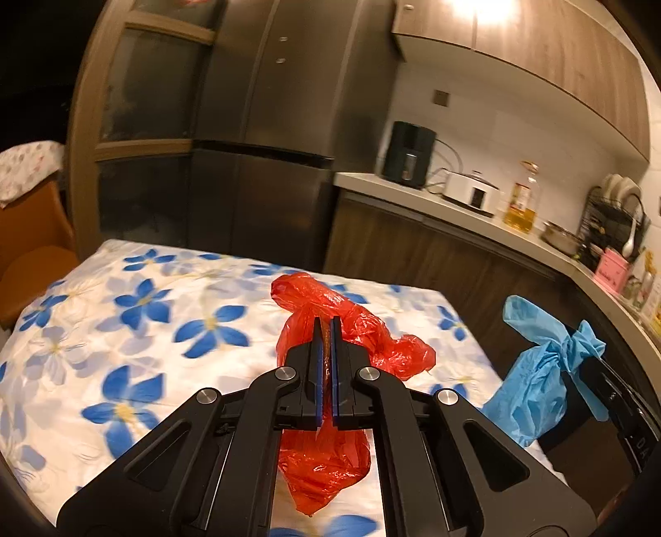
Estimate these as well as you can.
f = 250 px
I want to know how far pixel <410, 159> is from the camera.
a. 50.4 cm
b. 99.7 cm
b. 99.7 cm
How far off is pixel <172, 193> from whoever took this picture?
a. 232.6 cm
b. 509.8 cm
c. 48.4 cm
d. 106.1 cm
d. 106.1 cm
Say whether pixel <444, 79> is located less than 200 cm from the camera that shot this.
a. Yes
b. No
a. Yes
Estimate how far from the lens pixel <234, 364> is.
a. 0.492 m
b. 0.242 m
b. 0.242 m
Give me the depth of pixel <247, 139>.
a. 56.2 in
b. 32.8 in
b. 32.8 in
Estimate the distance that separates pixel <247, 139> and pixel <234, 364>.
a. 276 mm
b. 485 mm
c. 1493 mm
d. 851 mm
d. 851 mm
